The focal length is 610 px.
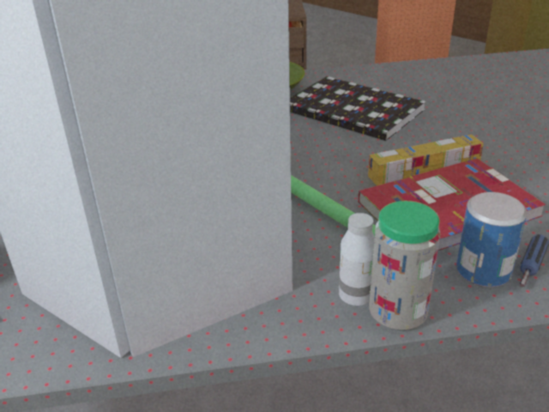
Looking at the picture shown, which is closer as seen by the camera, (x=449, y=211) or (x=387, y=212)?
(x=387, y=212)

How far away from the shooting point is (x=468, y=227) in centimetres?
79.3

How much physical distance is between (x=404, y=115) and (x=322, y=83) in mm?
229

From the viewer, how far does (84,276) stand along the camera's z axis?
685mm

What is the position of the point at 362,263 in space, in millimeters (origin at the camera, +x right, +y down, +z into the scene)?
(110, 71, 759)

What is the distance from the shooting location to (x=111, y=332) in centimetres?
71.4

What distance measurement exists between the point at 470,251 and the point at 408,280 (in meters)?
0.142

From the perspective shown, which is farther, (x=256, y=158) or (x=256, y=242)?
(x=256, y=242)

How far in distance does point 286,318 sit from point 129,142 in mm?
320

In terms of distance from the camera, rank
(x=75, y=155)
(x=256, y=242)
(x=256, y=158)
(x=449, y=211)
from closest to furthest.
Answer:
(x=75, y=155)
(x=256, y=158)
(x=256, y=242)
(x=449, y=211)

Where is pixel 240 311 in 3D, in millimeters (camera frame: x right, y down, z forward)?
(-44, 137, 793)

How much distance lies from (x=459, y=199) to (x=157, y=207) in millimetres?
518

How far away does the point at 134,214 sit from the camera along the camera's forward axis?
638mm

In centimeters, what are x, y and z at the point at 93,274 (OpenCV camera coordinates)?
(-19.9, 7.5, 66.8)

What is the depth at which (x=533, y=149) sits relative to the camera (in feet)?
3.692

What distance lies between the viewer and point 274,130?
2.224 feet

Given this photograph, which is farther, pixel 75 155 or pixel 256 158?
pixel 256 158

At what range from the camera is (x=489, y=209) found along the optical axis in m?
0.780

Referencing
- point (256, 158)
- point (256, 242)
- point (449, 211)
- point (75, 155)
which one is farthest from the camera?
point (449, 211)

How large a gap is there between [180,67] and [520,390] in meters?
1.487

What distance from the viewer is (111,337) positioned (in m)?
0.721

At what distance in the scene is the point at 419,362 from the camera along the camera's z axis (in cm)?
177.4

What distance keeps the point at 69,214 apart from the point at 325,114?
2.305 ft
